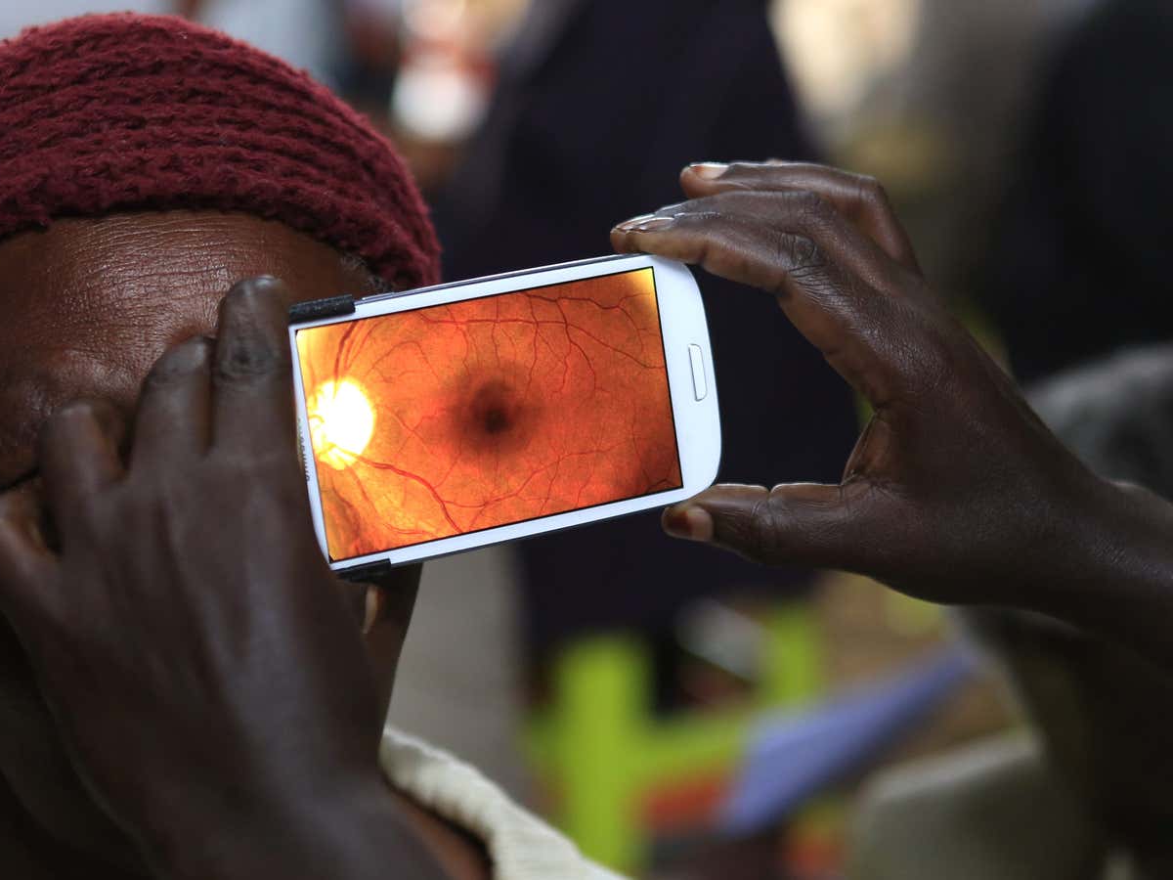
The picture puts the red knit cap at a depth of 71.0 cm.
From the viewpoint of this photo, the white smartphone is 70.8 cm away.
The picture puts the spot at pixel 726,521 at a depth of 68.3 cm.
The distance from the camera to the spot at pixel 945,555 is 69.1 cm.
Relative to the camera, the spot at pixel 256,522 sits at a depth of 60.7 cm.
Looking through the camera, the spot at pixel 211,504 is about 60.5 cm away.
